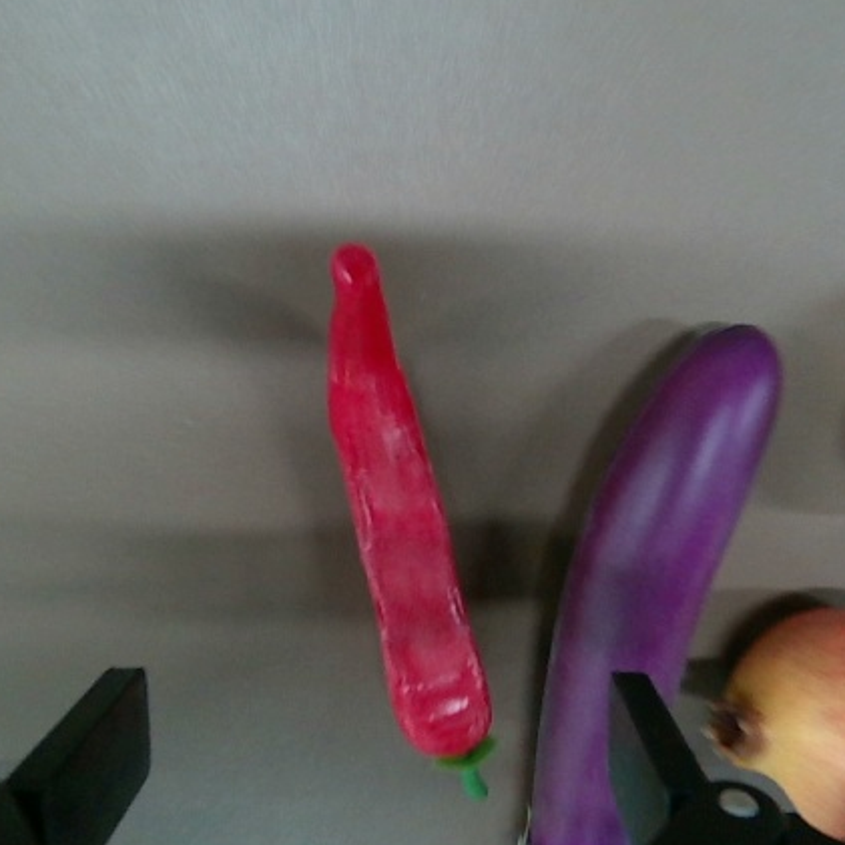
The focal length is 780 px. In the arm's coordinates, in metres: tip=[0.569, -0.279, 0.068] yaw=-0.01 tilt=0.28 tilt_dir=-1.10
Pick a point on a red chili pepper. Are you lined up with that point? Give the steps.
Red chili pepper: pixel (434, 671)
Going straight down, the gripper lands at: (364, 547)
Offset right in the image ≈ 0.018 m
Offset up in the image ≈ -0.040 m
Image right, in the arm's axes = (cos(yaw), sin(yaw)) = (cos(-0.01), sin(-0.01)) = (1.000, -0.010)
Image up, in the arm's axes = (-sin(yaw), cos(yaw)) = (0.010, 1.000)
Move = offset right × image right + offset up × image up = 0.018 × (1.000, -0.010) + (-0.040) × (0.010, 1.000) = (0.018, -0.040) m
Goal = tip + move = (0.569, -0.279) + (0.018, -0.040) = (0.587, -0.319) m
Length of the move = √(0.018² + (-0.040)²) = 0.044 m
Lined up (within 0.02 m)? 0.044 ≥ 0.02, so no
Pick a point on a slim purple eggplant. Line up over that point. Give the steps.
Slim purple eggplant: pixel (671, 496)
Going straight down, the gripper lands at: (364, 547)
Offset right in the image ≈ 0.081 m
Offset up in the image ≈ 0.018 m
Image right, in the arm's axes = (cos(yaw), sin(yaw)) = (cos(-0.01), sin(-0.01)) = (1.000, -0.010)
Image up, in the arm's axes = (-sin(yaw), cos(yaw)) = (0.010, 1.000)
Move = offset right × image right + offset up × image up = 0.081 × (1.000, -0.010) + 0.018 × (0.010, 1.000) = (0.081, 0.017) m
Goal = tip + move = (0.569, -0.279) + (0.081, 0.017) = (0.650, -0.262) m
Length of the move = √(0.081² + 0.017²) = 0.083 m
Lined up before moving (within 0.02 m)? 0.083 ≥ 0.02, so no
